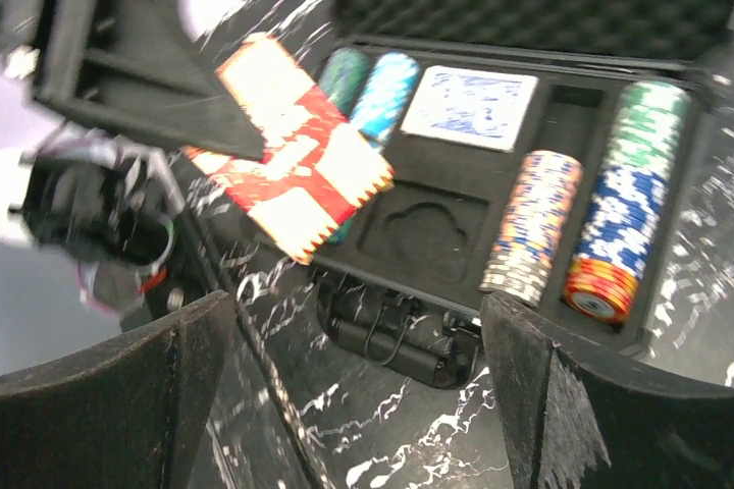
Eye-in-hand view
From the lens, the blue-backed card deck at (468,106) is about 35.2 cm away.
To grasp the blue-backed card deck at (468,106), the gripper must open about 9.3 cm.
